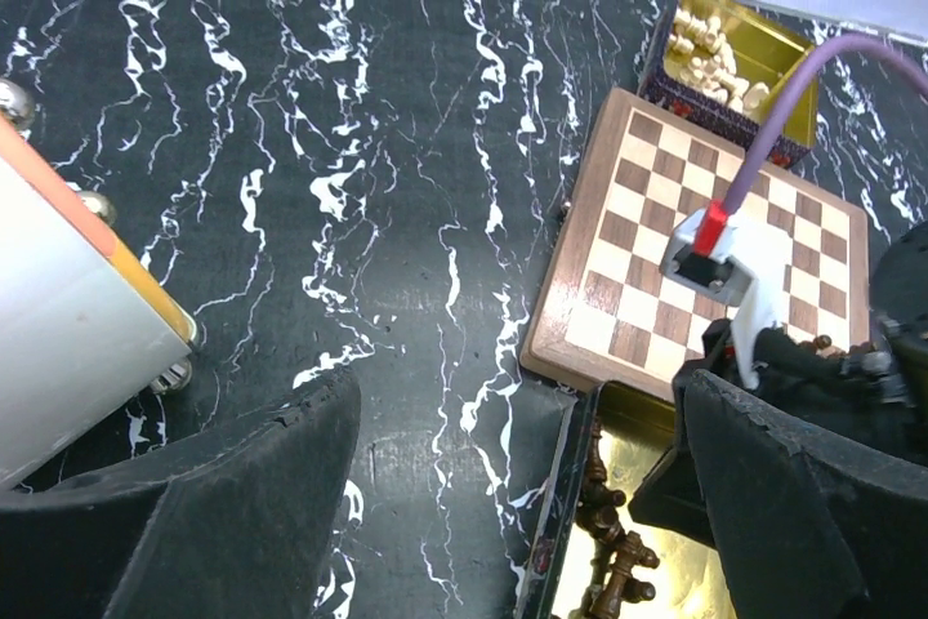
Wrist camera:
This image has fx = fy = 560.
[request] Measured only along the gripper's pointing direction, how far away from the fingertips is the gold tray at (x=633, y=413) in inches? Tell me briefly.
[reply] 4.6 inches or so.
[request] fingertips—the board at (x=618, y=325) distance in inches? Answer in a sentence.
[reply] The fingertips are 10.6 inches from the board at (x=618, y=325).
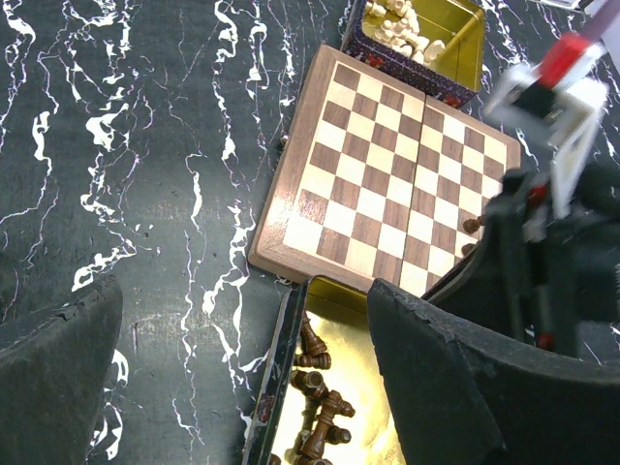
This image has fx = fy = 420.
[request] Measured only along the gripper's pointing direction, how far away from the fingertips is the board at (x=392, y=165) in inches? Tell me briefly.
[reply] 10.5 inches or so.
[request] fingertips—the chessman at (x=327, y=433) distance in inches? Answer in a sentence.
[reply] The fingertips are 9.9 inches from the chessman at (x=327, y=433).
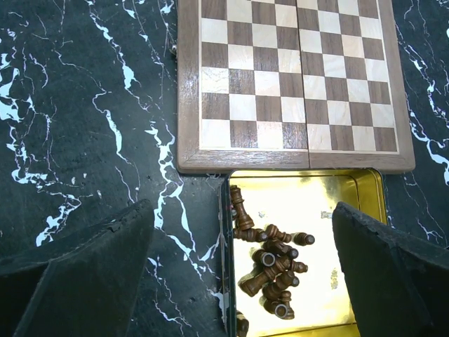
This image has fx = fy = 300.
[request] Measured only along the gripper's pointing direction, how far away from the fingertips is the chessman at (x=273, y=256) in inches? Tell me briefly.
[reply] 1.8 inches or so.
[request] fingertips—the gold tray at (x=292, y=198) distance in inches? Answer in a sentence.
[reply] The fingertips are 8.1 inches from the gold tray at (x=292, y=198).
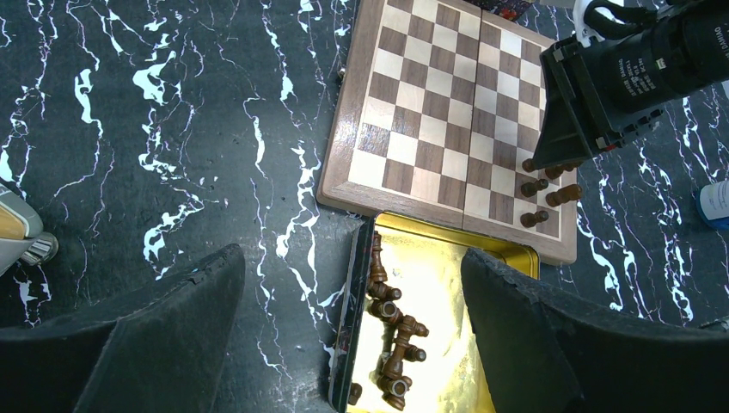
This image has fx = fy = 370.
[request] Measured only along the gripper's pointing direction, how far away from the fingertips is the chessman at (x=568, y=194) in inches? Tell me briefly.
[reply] 6.9 inches or so.
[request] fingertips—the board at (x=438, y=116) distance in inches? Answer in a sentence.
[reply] The fingertips are 11.1 inches from the board at (x=438, y=116).
